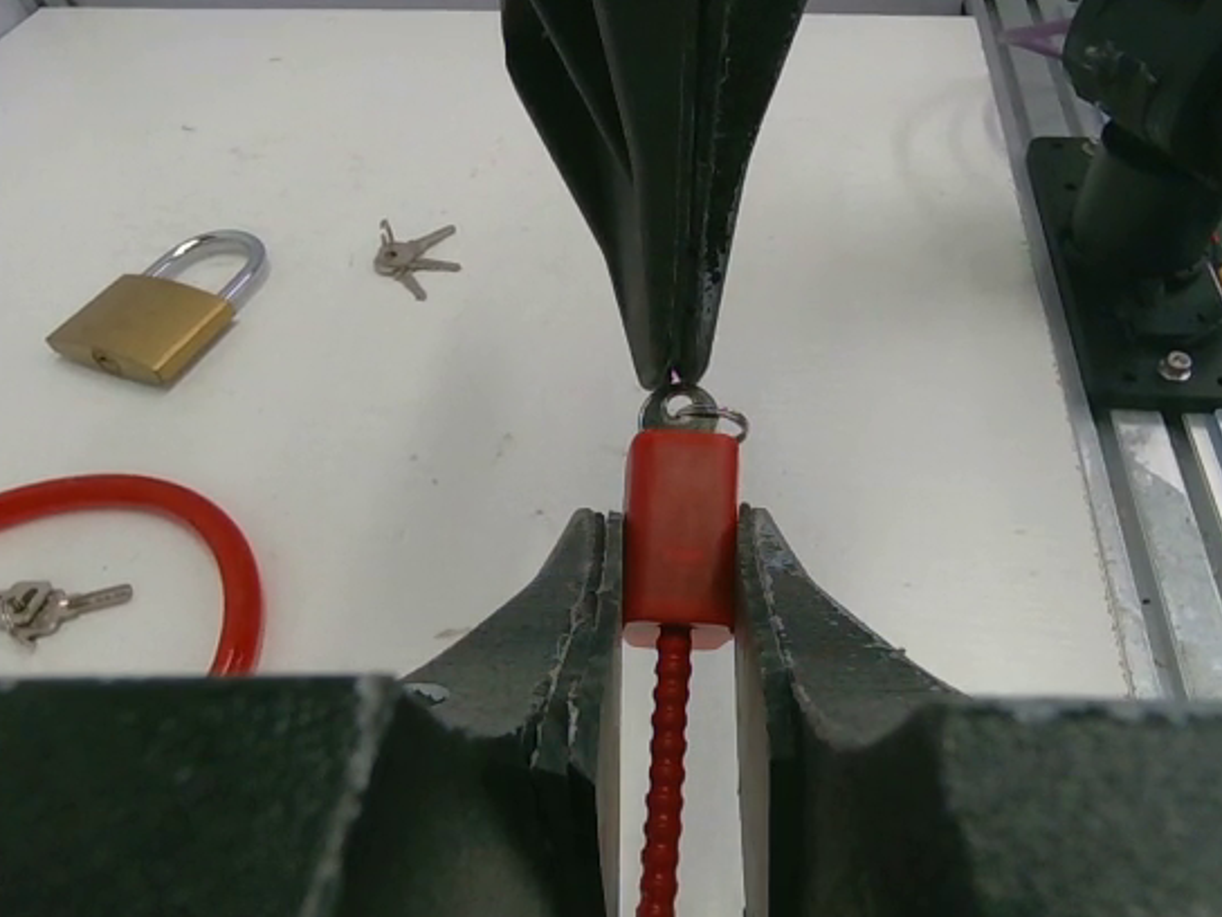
Q1. What would the brass padlock at pixel x=142, y=331 measure tip to tip?
A1. Around 9.9 centimeters.

